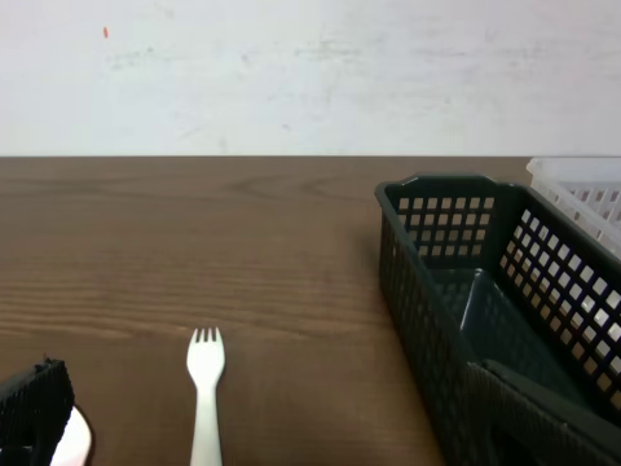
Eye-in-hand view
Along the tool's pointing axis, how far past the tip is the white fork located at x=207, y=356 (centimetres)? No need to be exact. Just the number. 15
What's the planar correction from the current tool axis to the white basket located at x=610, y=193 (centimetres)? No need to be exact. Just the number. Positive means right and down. [32, 6]
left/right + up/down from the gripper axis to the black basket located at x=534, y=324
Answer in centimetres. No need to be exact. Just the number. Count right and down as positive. [21, 13]
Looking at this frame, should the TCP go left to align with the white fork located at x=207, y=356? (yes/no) yes
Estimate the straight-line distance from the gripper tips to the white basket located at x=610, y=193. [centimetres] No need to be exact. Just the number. 44
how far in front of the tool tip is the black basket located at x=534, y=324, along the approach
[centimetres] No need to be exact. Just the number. 18
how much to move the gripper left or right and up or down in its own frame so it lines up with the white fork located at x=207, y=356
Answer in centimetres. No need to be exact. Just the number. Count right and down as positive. [-4, 13]
